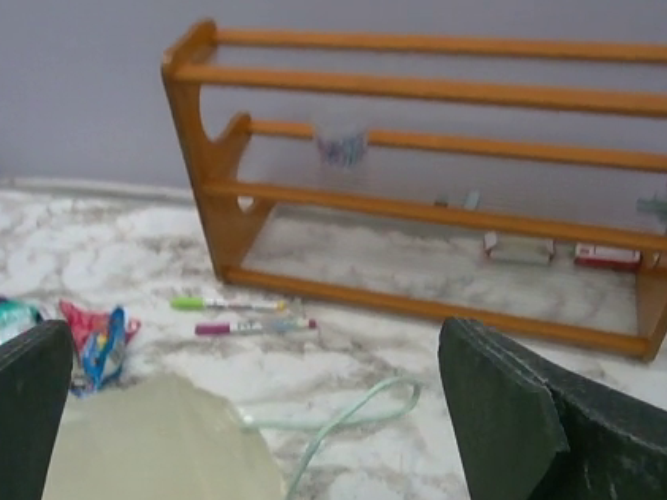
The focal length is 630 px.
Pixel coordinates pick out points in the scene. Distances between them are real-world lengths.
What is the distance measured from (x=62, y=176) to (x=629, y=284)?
0.838m

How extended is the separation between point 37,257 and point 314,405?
0.471m

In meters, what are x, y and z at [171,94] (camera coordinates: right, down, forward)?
(-0.157, -0.151, 0.594)

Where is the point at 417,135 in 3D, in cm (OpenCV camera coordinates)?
(9.4, -13.0, 71.8)

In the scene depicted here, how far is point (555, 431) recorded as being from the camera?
93 mm

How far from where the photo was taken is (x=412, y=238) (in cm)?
82.6

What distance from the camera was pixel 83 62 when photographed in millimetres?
830

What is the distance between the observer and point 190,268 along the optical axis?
2.659 ft

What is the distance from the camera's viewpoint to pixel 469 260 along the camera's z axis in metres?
0.788

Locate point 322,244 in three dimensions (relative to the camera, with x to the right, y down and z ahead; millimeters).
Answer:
(-16, -7, 827)

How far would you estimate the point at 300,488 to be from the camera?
57.9cm

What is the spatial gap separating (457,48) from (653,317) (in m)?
0.326

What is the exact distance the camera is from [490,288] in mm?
750

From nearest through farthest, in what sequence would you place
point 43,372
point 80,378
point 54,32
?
point 43,372
point 80,378
point 54,32

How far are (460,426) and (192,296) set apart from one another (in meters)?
0.667

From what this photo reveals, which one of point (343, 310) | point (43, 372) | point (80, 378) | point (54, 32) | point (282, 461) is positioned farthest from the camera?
point (54, 32)

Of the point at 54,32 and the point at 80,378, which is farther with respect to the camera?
the point at 54,32

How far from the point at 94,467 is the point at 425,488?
0.308m

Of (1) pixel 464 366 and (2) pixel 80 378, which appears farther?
(2) pixel 80 378

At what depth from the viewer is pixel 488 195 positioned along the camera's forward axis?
64.1cm

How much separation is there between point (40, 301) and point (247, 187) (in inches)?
13.44

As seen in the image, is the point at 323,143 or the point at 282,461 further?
the point at 323,143

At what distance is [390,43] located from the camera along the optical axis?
23.47 inches
